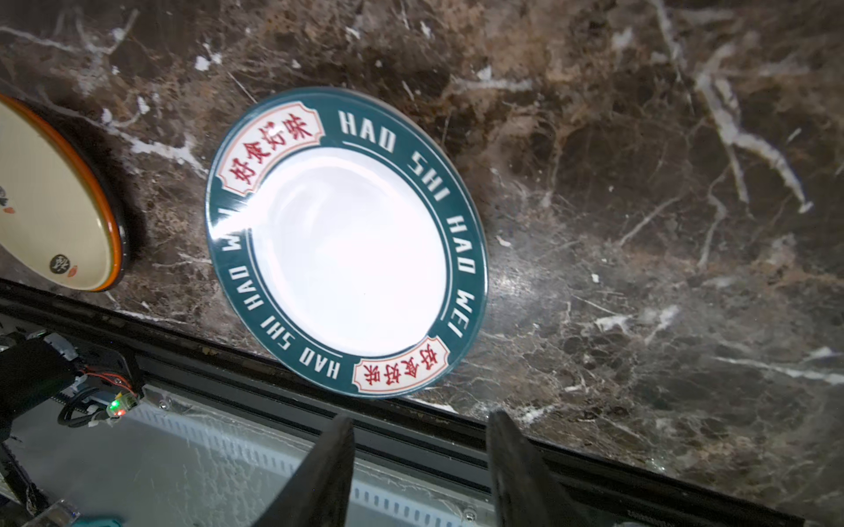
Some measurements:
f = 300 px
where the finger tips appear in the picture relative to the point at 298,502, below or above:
above
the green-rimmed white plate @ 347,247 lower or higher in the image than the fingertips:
higher
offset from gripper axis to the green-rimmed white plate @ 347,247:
0.046 m to the left; 0.009 m up
